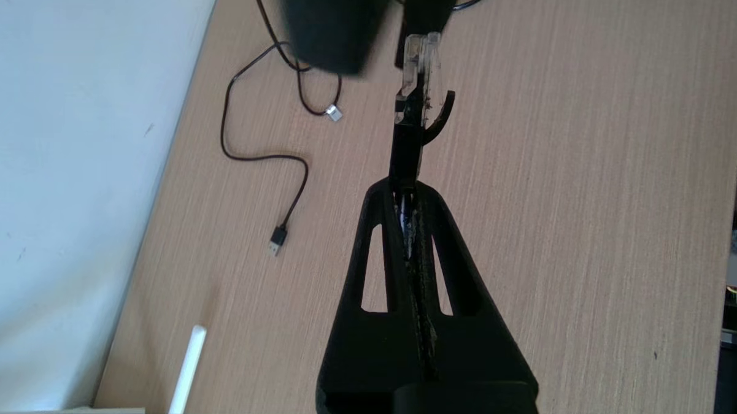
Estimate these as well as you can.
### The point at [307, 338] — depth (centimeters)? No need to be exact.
Roughly 39 centimeters from the viewpoint.

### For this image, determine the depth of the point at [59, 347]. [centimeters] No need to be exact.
I'd estimate 42 centimeters.

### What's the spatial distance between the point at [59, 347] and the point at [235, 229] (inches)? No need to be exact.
They're about 9 inches apart.

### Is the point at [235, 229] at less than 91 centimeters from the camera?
yes

